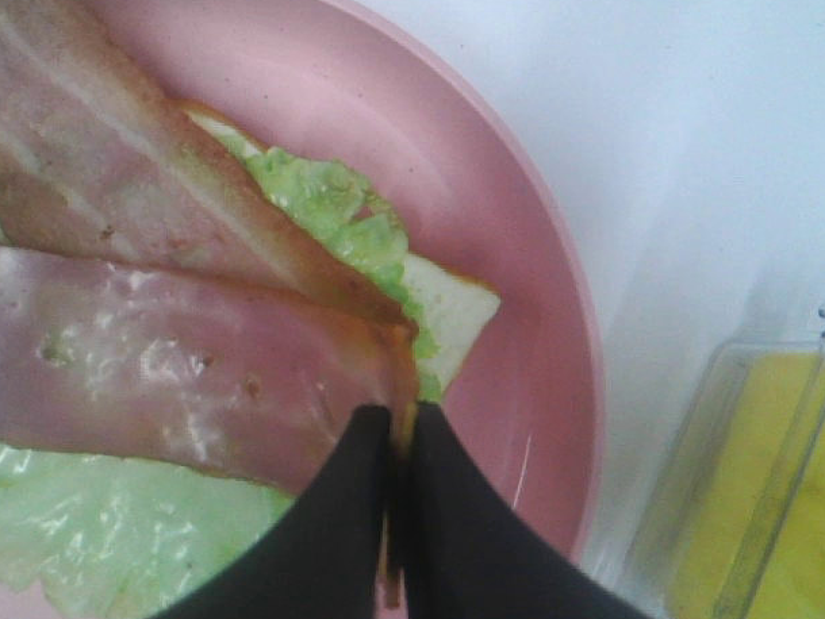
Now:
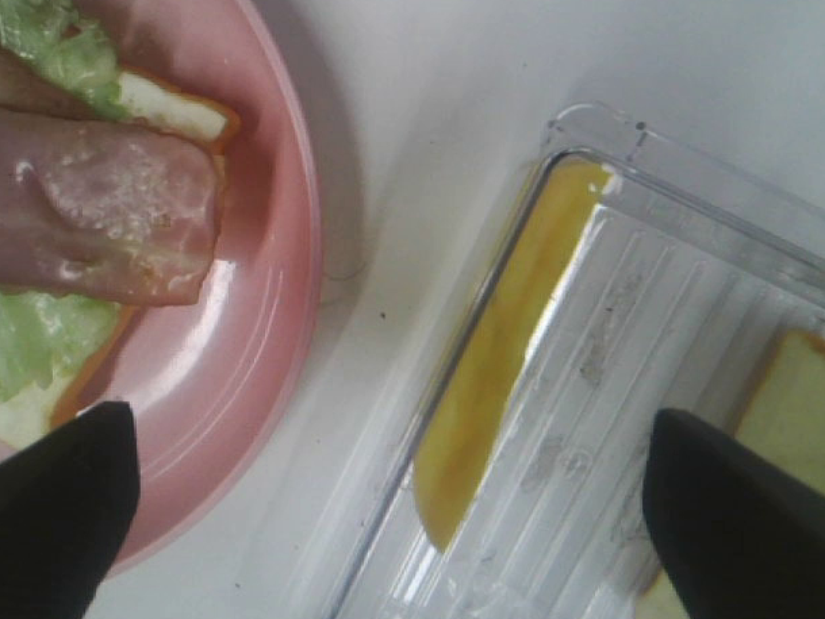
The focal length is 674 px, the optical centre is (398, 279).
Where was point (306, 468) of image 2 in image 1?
out of view
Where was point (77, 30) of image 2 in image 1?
[370, 212]
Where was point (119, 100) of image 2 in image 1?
[402, 280]
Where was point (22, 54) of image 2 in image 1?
[318, 232]
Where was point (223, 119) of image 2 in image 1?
[498, 299]
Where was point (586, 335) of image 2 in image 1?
hidden
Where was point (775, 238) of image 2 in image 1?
out of view
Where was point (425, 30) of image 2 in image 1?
[640, 217]
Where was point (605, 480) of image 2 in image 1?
out of view
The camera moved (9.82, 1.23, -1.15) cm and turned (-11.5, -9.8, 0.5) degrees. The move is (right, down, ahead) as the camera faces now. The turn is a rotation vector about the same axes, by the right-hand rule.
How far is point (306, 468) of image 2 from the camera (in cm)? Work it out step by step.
In image 1: out of view, so can't triangulate
Depth ≈ 21.7 cm
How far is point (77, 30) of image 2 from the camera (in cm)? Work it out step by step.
In image 1: (370, 212)
Lens distortion: small
Corrected for the turn = (370, 212) rotated by (11.5, 9.8, -0.5) degrees = (486, 69)
Disparity in x = 486 − 77 = 409 px
Pixels from centre = 486 − 398 = 88 px
Depth = (focal length × move right − pixels from centre × move ahead) / disparity = (674 × 9.82 − 88 × (-1.15)) / 409 = (6618.68 − (-101.2)) / 409 = 6719.88 / 409 = 16.4 cm
